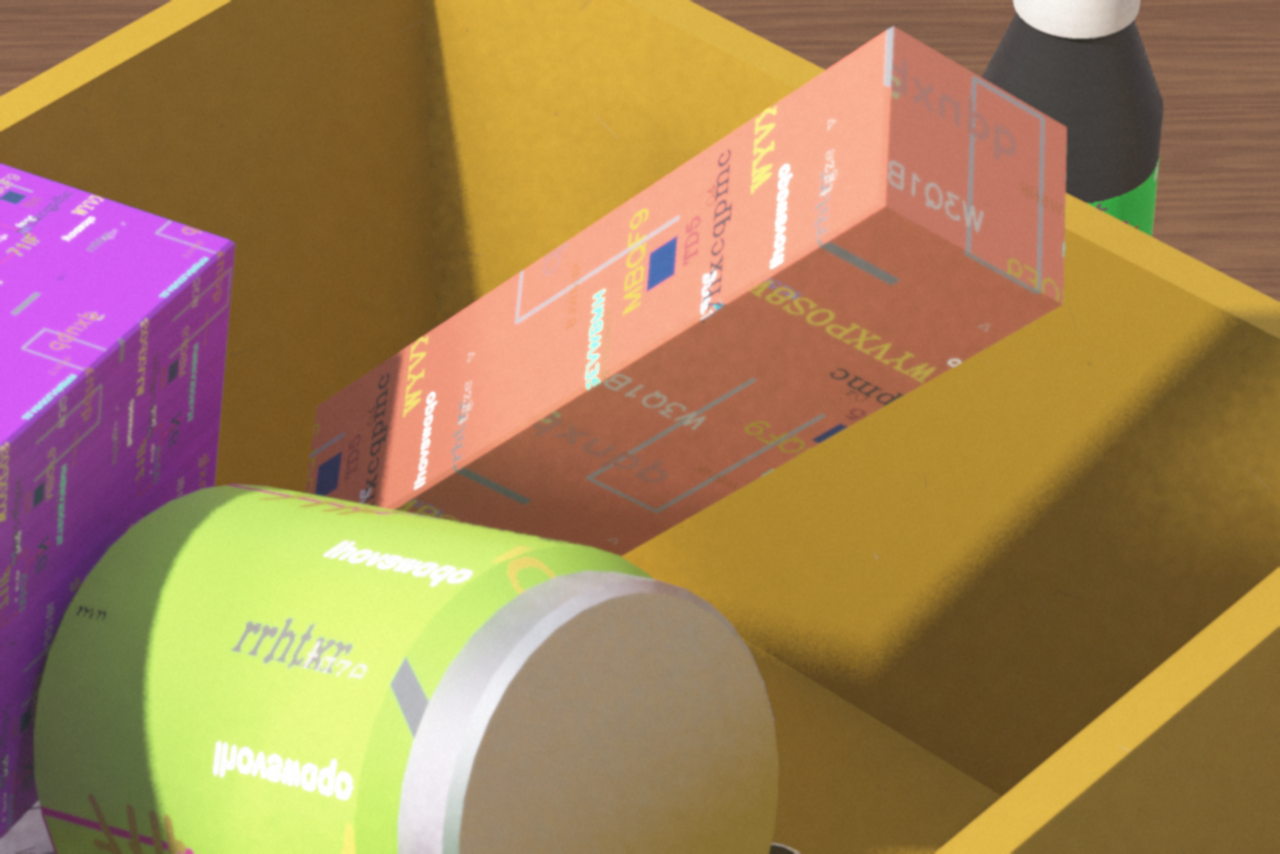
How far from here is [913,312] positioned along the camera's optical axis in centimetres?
75.3

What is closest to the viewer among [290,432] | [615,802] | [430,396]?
[615,802]

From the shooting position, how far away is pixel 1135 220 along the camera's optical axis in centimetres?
102.6

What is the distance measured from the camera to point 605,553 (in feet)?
2.45

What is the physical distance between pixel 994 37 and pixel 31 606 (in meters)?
1.97

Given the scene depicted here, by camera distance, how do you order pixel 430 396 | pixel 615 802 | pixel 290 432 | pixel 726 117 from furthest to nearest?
1. pixel 290 432
2. pixel 726 117
3. pixel 430 396
4. pixel 615 802

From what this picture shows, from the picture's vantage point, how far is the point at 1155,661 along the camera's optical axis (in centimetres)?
90.9

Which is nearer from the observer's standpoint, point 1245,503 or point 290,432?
point 1245,503

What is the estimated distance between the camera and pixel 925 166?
0.74 m

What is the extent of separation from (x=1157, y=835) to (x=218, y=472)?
0.31 metres

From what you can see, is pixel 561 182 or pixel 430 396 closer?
pixel 430 396

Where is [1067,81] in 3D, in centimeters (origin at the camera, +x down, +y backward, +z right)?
(-8.2, -99.9, 10.2)

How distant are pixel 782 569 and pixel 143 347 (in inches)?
9.77

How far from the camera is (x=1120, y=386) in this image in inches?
34.39

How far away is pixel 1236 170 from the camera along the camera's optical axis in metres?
2.58

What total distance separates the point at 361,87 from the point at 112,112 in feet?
0.26

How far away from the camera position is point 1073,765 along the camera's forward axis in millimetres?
741

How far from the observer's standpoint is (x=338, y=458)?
33.39 inches

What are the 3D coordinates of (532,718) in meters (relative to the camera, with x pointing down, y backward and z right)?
(0.049, -0.712, -0.018)

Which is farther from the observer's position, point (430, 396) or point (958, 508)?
point (958, 508)

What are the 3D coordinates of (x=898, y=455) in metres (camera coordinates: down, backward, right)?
(0.006, -0.937, 0.058)

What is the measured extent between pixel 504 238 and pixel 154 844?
28.0cm

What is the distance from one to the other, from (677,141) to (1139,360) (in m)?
0.13
